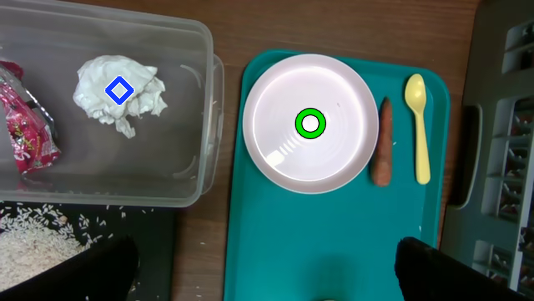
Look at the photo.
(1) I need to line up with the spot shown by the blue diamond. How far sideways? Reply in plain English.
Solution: 17.1 centimetres to the left.
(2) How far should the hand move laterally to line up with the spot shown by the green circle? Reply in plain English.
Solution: 6.0 centimetres to the right, approximately.
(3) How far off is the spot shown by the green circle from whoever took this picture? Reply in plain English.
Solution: The spot shown by the green circle sits about 38.1 centimetres away.
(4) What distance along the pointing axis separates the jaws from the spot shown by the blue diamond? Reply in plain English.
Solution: 23.9 centimetres more.
